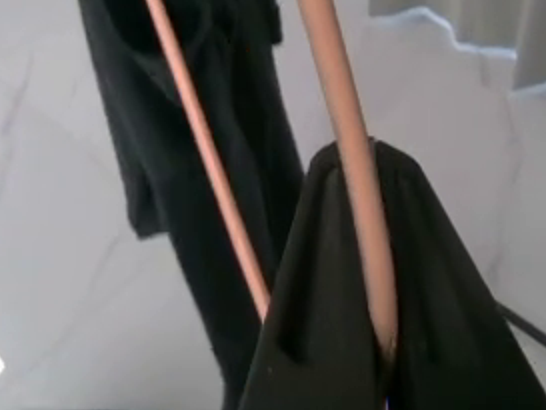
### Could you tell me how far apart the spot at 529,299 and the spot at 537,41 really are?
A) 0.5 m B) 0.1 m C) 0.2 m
A

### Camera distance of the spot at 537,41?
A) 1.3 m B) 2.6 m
A

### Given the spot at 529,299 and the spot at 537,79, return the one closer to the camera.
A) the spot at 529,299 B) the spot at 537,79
A

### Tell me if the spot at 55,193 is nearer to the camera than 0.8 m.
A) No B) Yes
A

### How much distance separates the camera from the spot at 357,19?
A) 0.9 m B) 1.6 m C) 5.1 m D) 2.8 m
B

